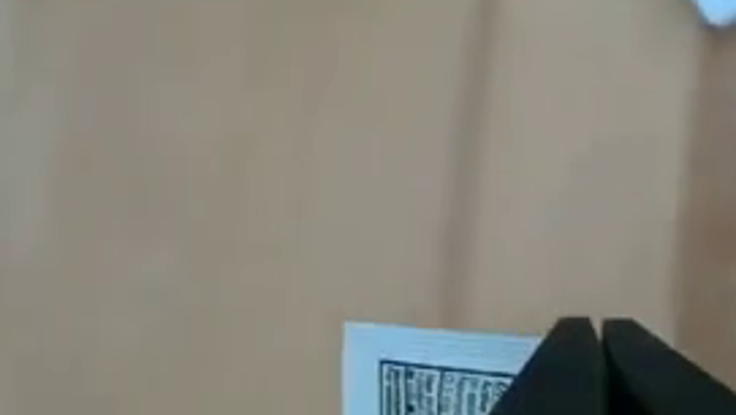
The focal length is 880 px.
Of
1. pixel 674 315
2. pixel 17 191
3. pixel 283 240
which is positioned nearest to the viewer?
pixel 674 315

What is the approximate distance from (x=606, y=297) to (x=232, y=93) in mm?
92

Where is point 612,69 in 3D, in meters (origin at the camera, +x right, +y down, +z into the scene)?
(0.049, -0.028, 0.171)

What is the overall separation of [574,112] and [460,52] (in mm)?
27

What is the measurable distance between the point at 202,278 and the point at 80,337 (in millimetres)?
31

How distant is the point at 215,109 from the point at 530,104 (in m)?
0.069

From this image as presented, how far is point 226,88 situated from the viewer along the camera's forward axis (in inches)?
7.81

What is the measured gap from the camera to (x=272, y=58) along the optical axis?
0.641 feet

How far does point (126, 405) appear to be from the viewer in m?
0.199

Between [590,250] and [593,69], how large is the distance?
3.7cm

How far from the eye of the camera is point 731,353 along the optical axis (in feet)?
0.520

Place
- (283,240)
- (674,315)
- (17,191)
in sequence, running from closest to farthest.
1. (674,315)
2. (283,240)
3. (17,191)

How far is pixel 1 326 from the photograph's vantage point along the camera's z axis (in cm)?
21.1

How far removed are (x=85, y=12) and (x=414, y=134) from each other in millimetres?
84

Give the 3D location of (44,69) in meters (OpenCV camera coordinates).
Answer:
(-0.072, -0.032, 0.214)

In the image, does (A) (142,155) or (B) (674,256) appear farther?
(A) (142,155)

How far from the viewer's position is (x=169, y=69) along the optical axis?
0.203 m

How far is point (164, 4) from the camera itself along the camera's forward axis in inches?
8.08

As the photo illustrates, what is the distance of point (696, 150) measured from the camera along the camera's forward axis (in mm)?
164

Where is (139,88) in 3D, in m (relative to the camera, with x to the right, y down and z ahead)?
(-0.049, -0.027, 0.205)

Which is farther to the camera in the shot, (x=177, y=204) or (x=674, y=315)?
(x=177, y=204)

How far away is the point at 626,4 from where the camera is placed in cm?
17.1
